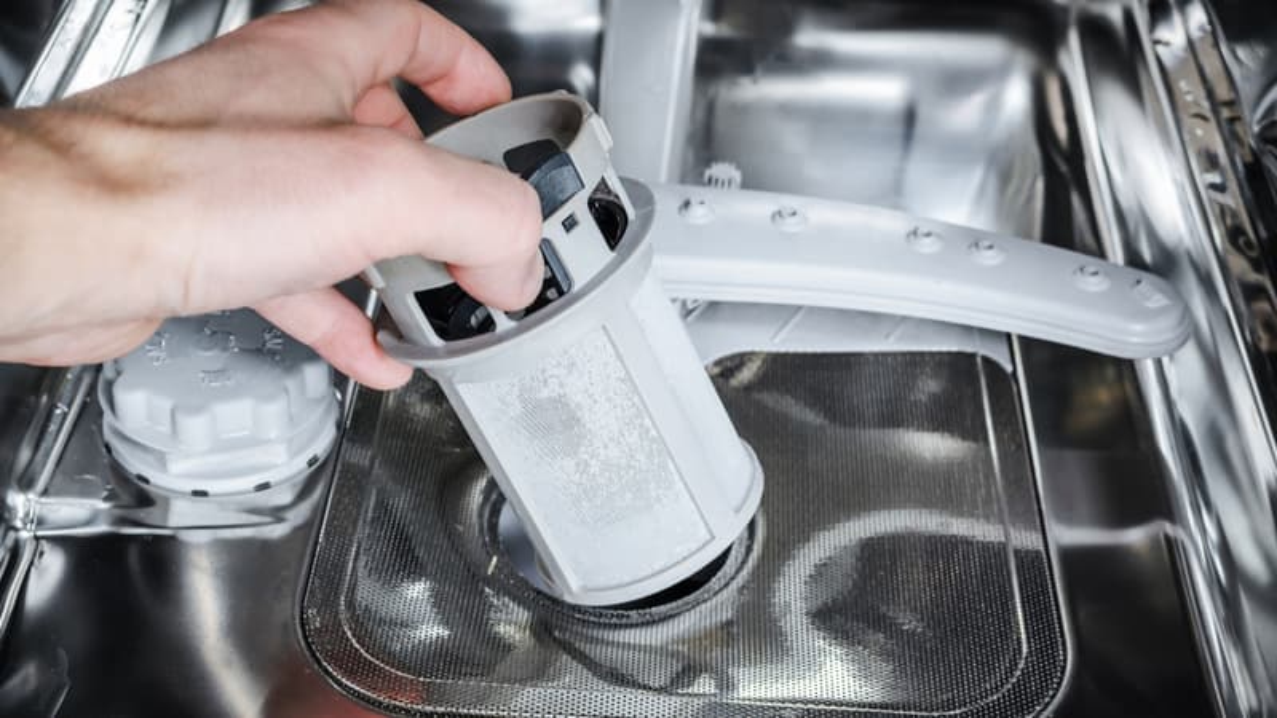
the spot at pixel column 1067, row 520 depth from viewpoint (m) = 0.67
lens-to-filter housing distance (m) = 0.58
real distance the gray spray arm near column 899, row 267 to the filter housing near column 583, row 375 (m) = 0.15
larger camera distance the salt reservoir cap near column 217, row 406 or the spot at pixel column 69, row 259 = salt reservoir cap near column 217, row 406
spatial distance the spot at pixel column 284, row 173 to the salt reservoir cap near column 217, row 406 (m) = 0.16
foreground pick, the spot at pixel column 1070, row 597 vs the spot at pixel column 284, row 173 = spot at pixel column 284, row 173
